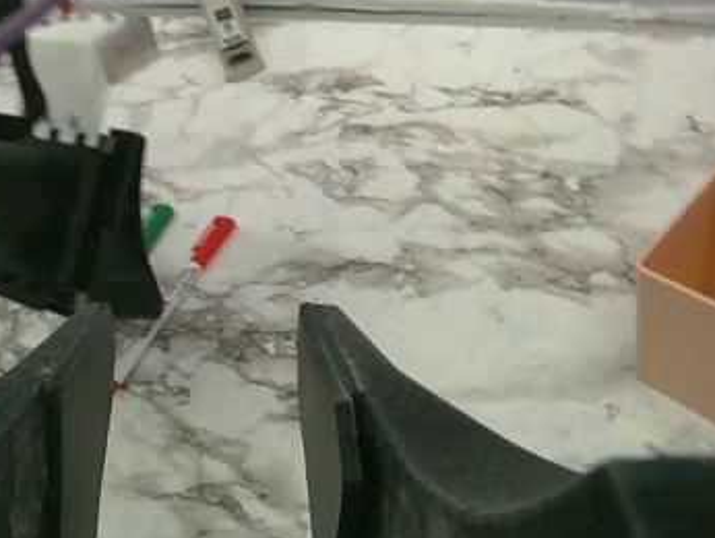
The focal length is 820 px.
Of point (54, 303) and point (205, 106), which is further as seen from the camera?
point (205, 106)

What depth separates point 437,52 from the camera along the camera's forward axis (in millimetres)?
615

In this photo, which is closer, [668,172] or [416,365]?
[416,365]

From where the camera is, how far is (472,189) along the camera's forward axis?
0.521m

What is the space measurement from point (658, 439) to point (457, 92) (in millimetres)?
280

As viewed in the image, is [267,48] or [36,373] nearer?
[36,373]

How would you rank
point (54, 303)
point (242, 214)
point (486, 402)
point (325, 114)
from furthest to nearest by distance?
point (325, 114) > point (242, 214) > point (486, 402) > point (54, 303)

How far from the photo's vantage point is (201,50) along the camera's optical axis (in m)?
0.692

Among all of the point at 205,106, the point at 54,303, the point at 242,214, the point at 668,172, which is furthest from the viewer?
the point at 205,106

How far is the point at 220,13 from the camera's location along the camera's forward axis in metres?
0.648

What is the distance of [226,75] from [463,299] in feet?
1.008

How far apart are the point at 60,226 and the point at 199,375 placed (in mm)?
139

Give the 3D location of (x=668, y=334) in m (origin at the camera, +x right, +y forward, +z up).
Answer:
(0.132, 0.373, -0.027)

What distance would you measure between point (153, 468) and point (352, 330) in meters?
0.350

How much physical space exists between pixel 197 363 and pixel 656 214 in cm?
27.5

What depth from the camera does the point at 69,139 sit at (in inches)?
15.09

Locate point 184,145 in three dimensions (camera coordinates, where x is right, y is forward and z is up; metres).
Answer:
(-0.133, 0.616, 0.095)

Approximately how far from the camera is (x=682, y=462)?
38 mm

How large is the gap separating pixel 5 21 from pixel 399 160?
0.300m

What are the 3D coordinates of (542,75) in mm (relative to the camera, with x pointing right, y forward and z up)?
(125, 572, 133)

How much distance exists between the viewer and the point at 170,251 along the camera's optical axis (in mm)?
547

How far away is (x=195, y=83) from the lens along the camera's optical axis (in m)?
0.666

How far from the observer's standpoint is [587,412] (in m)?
0.415
